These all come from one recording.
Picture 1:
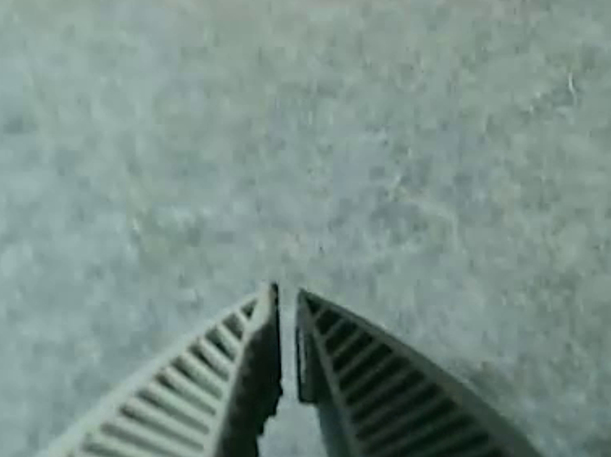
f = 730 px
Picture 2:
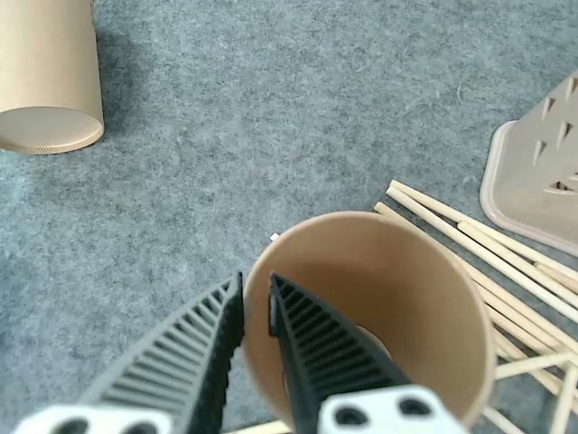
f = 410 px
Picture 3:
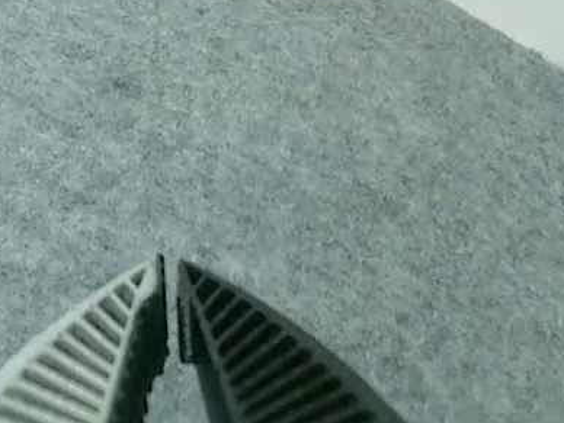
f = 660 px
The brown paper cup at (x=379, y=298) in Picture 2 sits 0.177 m from the camera.
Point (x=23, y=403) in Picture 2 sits 0.196 m from the camera.
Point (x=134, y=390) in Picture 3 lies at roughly 0.102 m from the camera.
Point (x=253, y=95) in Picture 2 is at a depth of 0.261 m.
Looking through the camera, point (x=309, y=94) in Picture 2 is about 0.261 m away.
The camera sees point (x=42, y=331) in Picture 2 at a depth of 0.203 m.
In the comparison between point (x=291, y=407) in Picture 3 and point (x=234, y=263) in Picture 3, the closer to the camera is point (x=291, y=407) in Picture 3.
